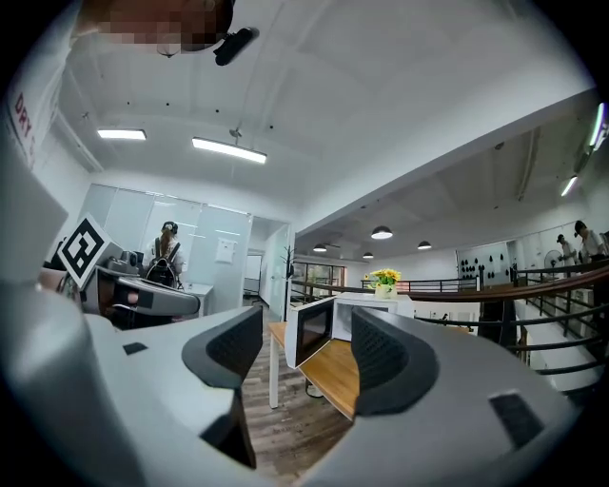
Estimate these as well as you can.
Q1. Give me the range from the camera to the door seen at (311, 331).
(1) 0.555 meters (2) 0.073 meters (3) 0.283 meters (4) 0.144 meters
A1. (1)

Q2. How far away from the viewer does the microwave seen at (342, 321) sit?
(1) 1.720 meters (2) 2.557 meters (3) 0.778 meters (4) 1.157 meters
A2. (3)

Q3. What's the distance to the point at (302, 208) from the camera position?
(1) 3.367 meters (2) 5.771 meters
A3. (1)

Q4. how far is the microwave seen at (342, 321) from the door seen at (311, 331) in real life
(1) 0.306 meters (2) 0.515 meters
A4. (1)

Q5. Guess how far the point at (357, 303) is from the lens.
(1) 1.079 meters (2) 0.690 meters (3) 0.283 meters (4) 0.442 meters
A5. (2)

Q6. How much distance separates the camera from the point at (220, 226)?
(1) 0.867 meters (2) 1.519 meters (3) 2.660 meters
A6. (3)

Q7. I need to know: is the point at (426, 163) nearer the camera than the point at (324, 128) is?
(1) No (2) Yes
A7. (2)

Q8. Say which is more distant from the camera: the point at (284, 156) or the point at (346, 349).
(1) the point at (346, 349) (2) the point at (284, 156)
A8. (2)

